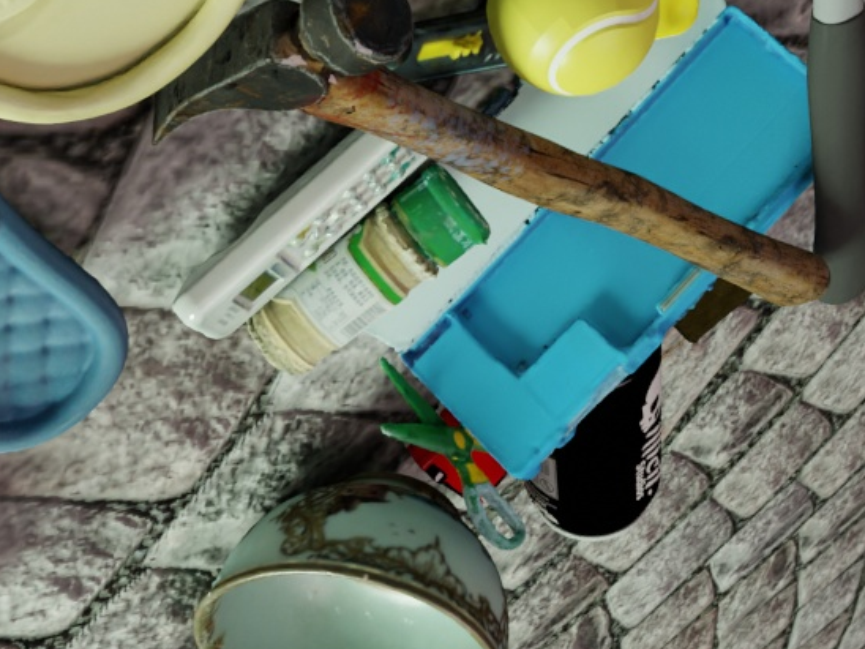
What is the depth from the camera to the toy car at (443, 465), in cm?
81.6
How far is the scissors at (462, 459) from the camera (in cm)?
73.5
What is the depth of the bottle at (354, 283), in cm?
63.1
